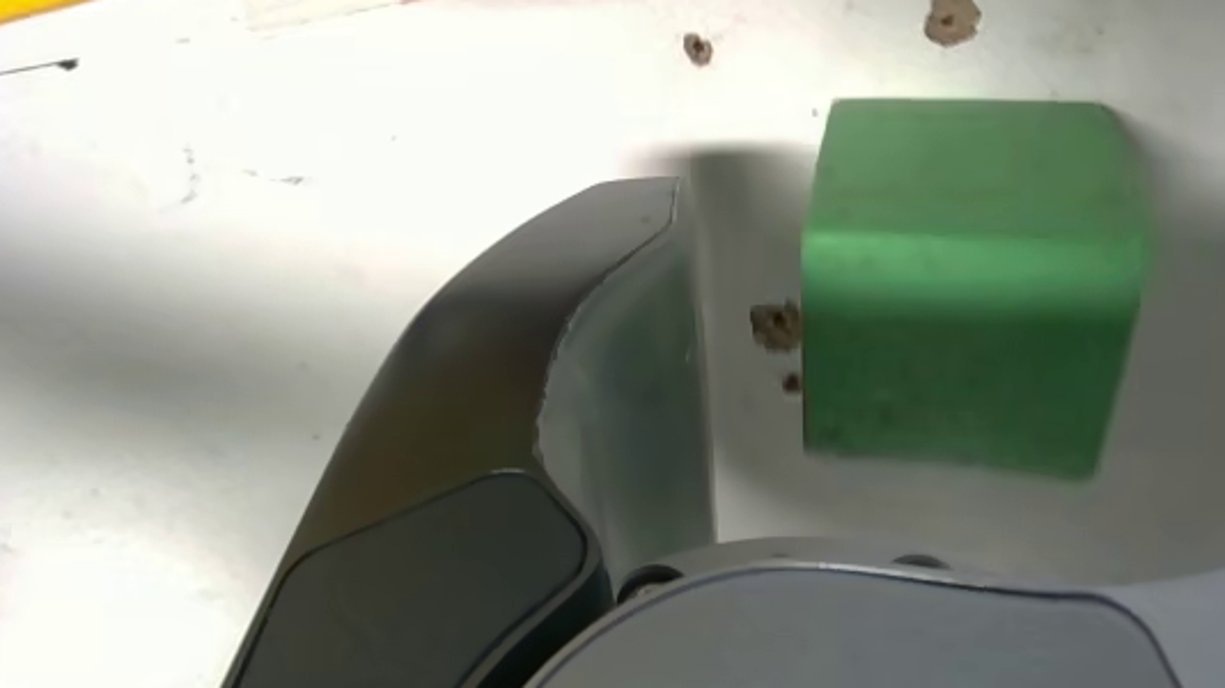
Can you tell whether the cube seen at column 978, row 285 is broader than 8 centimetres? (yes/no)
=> No.
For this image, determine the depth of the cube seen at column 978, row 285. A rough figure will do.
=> 11 centimetres.
